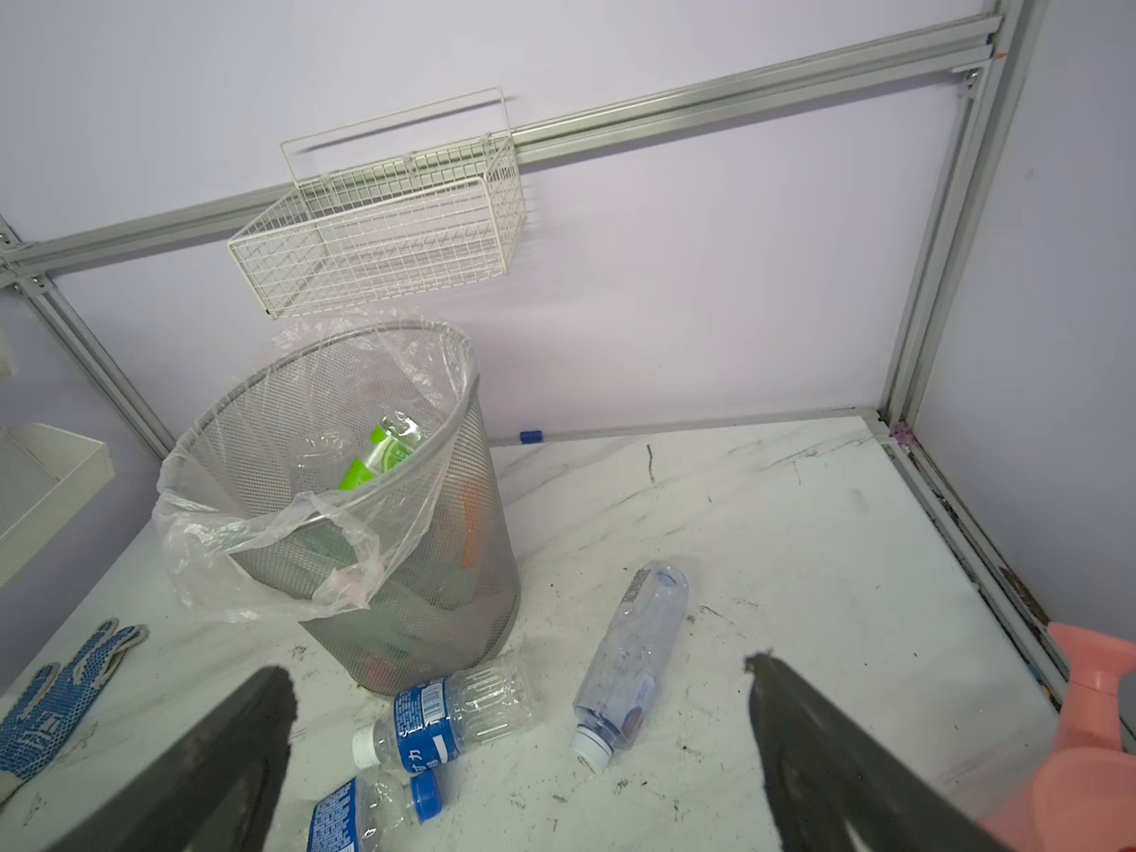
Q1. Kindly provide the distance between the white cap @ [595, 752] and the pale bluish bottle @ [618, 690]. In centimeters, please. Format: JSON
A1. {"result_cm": 4.8}

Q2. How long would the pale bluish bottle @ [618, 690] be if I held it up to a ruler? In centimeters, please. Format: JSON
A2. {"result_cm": 18.2}

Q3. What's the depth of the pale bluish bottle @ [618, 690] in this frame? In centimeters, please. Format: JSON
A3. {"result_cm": 40.7}

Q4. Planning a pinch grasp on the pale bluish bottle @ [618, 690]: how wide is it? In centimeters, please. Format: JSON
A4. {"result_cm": 5.8}

